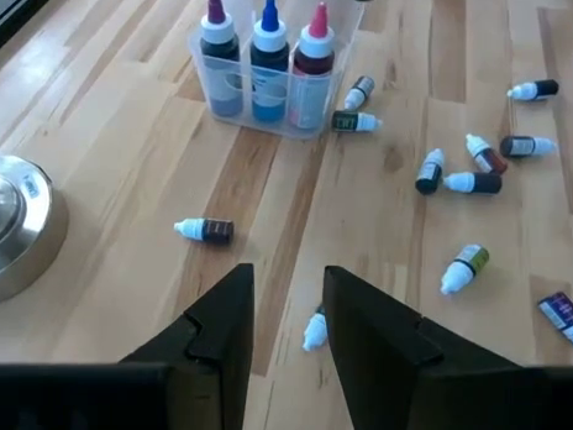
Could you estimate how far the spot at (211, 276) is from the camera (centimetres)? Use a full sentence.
The spot at (211, 276) sits 31.5 cm from the camera.

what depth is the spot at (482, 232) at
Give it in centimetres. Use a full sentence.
The spot at (482, 232) is at a depth of 34.9 cm.

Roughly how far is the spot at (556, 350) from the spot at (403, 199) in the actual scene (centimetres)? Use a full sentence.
The spot at (556, 350) and the spot at (403, 199) are 15.7 cm apart.

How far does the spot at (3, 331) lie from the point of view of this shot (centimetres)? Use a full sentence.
The spot at (3, 331) appears at a camera distance of 28.1 cm.

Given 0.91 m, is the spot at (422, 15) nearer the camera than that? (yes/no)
yes

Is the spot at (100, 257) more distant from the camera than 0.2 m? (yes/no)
yes

